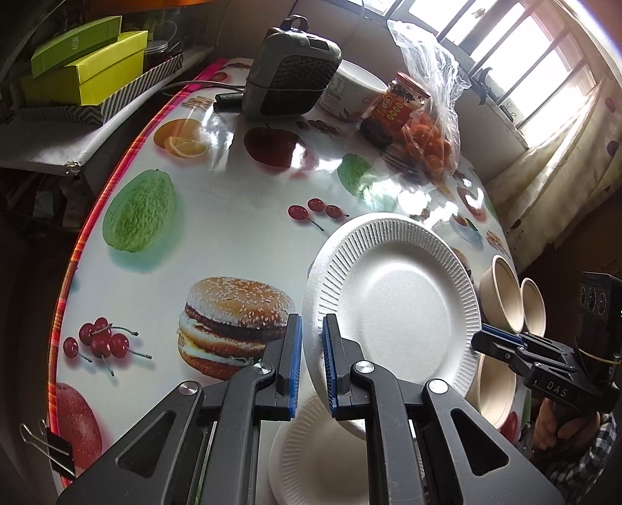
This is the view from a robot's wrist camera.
<question>Compute the depth of point (156, 222) in camera coordinates. [millimeters]</question>
<answer>180</answer>
<question>Guess how far point (335, 366) is from the lens. [millimeters]</question>
<answer>81</answer>
<question>Estimate how far point (349, 450) lies from point (127, 125) in the physical scene. [millimeters]</question>
<answer>504</answer>
<question>Point (127, 125) and point (147, 402): which of them is farther from the lens?</question>
<answer>point (127, 125)</answer>
<question>Depth reading at point (257, 394), in millimeters?</question>
<answer>70</answer>
<question>How far back from the lens is point (444, 286), in millimeters?</question>
<answer>187</answer>
<question>Is the camera more than 90 millimetres away from point (349, 450)?</question>
<answer>Yes.</answer>
